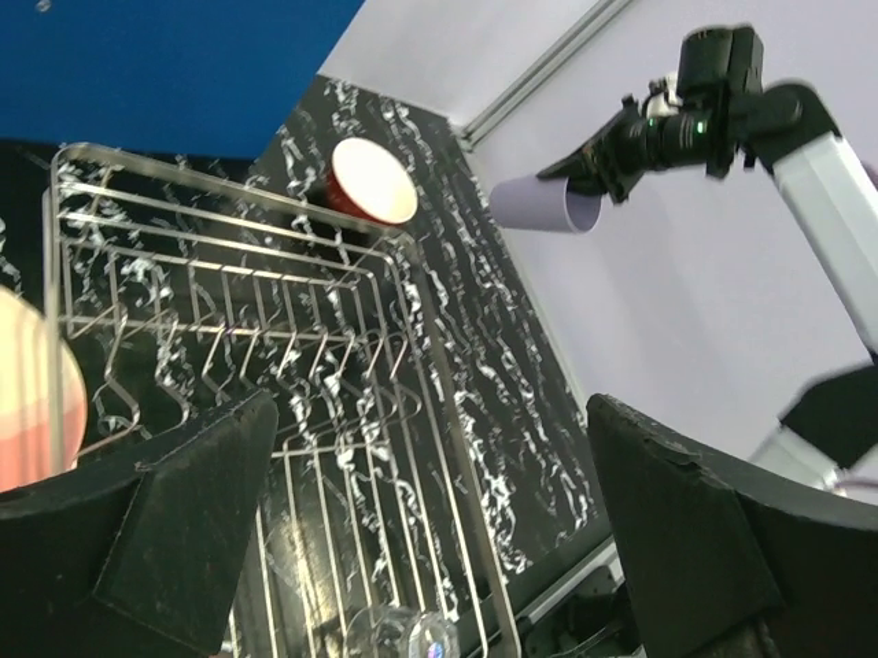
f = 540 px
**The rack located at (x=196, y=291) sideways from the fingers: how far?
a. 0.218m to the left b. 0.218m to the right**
a

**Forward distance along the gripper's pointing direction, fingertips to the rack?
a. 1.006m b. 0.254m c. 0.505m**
b

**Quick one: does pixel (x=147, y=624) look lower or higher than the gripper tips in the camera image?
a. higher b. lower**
b

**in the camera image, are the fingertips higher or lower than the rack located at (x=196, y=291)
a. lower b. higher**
a

